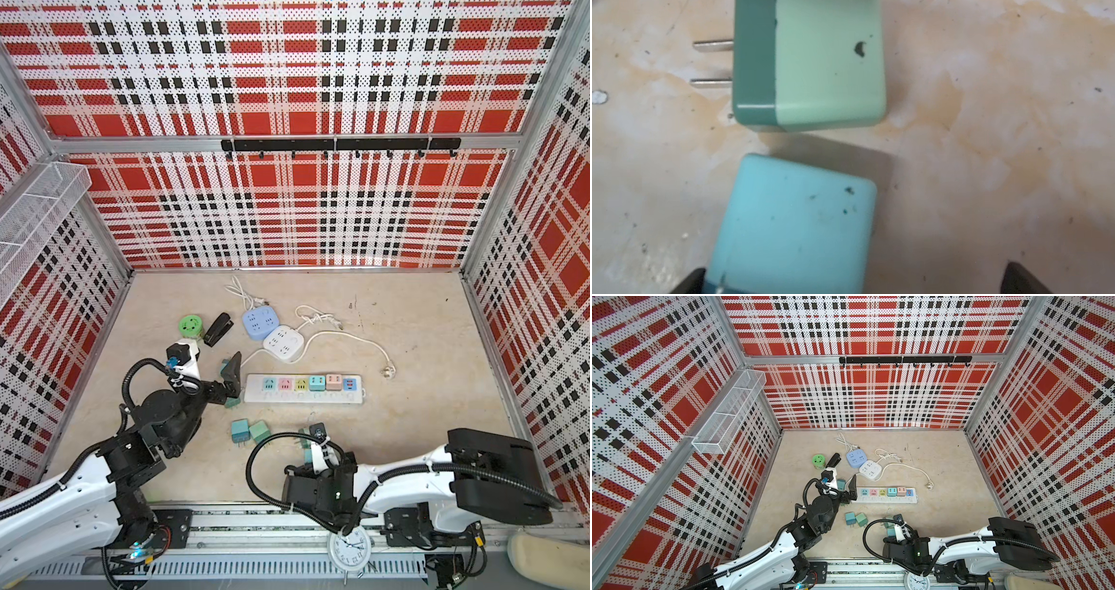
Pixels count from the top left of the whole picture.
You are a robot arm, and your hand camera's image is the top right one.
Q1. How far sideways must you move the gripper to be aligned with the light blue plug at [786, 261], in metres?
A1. Left 0.016 m

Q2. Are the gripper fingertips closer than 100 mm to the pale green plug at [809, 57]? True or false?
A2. True

